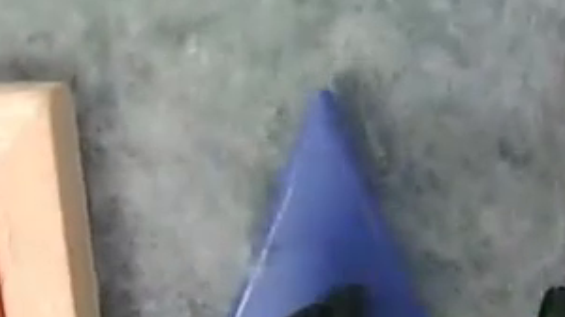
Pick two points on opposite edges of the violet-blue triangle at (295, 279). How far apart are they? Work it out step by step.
Physical span: about 2.4 cm
Opposite edges: (238, 305), (395, 236)
Span in the image = sqrt((395 - 238)^2 + (305 - 236)^2) = 171 px
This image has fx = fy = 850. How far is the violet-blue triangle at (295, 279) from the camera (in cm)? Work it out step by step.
Distance = focal length * physical span / span in the image = 850 * 2.4 / 171 = 11.9 cm
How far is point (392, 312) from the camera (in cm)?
12.0
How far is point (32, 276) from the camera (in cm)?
11.7
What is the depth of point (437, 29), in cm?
12.2
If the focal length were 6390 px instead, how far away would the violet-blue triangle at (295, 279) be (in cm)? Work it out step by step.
Distance = focal length * physical span / span in the image = 6390 * 2.4 / 171 = 89.7 cm
